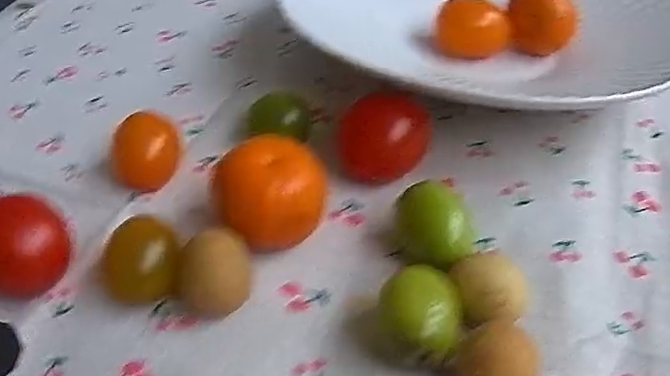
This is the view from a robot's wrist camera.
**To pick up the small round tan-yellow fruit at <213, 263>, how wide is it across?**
Somewhere near 1.0 in.

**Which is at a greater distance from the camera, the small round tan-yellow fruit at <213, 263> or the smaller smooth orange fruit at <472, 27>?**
The smaller smooth orange fruit, it's more distant.

